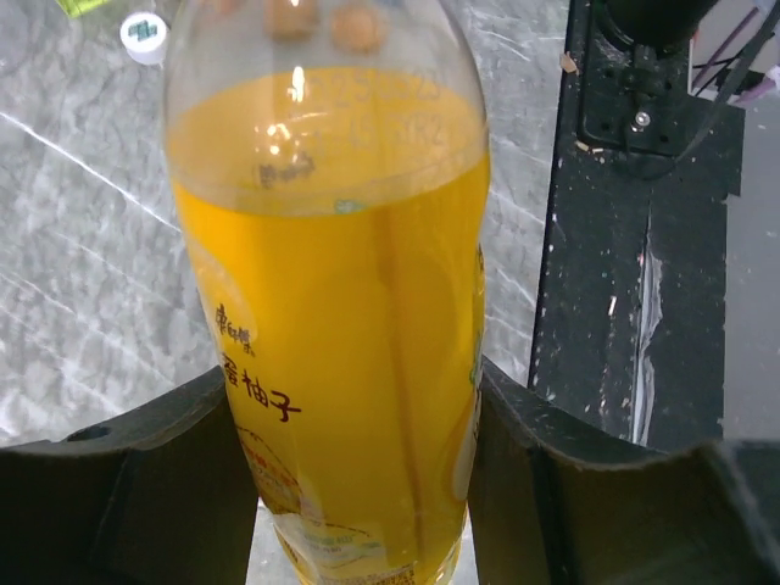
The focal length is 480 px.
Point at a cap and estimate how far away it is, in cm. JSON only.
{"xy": [144, 31], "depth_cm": 30.0}
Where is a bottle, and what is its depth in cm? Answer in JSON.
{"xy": [326, 131], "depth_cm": 5.6}
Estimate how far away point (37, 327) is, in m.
0.271
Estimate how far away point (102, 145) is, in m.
0.295
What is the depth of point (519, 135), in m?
0.314
